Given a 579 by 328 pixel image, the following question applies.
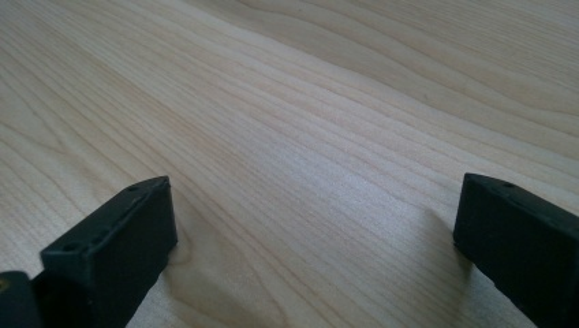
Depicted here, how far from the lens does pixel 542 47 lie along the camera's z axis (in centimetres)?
13.9

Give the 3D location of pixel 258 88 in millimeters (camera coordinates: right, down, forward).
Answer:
(-13, -32, 127)

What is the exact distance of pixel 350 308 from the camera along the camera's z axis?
8.8 cm

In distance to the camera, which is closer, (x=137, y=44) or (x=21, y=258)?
(x=21, y=258)

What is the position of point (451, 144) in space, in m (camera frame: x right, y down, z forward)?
(0.063, -0.008, 0.115)

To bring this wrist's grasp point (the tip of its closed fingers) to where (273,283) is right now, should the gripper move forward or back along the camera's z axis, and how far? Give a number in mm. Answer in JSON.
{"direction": "back", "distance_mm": 21}

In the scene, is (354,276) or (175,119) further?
(175,119)

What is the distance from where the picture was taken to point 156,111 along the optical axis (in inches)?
4.77

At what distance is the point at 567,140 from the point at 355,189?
8.8cm

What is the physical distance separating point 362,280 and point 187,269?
55 millimetres

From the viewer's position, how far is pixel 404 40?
14.1 centimetres

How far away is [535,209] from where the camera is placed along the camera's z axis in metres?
0.064

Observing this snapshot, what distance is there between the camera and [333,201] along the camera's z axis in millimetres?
104

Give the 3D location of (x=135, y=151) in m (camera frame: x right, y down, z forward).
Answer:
(-0.058, -0.005, 0.113)

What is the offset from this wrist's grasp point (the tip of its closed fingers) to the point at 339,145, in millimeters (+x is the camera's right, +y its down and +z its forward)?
(10, -14, 2)

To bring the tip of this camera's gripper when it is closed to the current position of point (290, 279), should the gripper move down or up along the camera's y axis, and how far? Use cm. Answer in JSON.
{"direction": "down", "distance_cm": 2.9}

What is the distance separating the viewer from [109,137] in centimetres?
11.5

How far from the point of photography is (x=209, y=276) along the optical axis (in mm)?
92

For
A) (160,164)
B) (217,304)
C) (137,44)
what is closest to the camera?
(217,304)

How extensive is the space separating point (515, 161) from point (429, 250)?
2.02 inches

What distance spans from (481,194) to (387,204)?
3.2cm

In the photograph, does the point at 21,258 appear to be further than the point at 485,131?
No

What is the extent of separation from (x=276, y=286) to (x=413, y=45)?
122mm

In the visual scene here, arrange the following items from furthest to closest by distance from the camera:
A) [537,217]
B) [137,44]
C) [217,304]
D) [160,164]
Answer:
[137,44] → [160,164] → [217,304] → [537,217]

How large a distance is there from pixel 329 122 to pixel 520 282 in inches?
3.04

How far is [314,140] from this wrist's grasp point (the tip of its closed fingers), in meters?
0.016

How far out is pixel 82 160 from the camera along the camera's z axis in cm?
11.1
